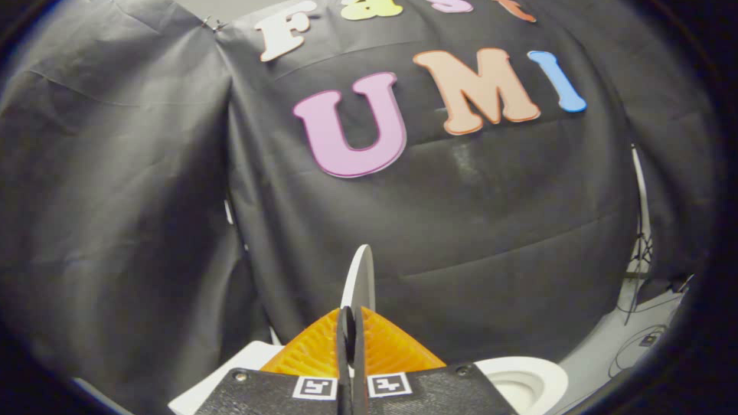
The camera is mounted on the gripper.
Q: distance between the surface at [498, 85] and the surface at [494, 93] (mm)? About 49 mm, straight-line.
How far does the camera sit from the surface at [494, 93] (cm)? Maybe 60.6 cm.
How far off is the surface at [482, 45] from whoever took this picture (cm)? Its depth is about 61.6 cm.
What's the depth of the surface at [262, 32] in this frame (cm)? It's about 75.0 cm away.
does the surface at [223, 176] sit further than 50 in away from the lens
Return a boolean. False
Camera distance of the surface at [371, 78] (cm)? Its depth is about 66.5 cm.
